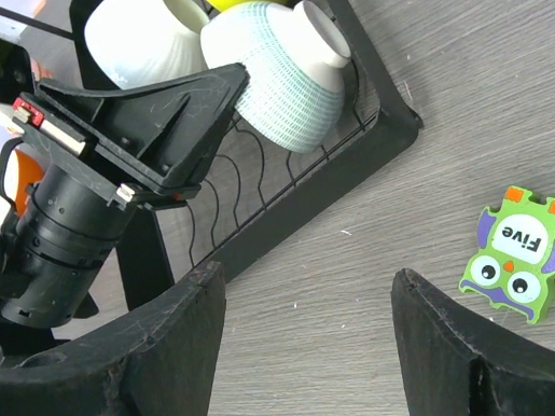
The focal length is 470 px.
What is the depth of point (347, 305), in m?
0.35
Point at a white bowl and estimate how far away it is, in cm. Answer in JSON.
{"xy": [289, 43], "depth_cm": 27.6}
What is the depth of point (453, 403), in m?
0.09
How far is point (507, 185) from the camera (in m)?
0.29
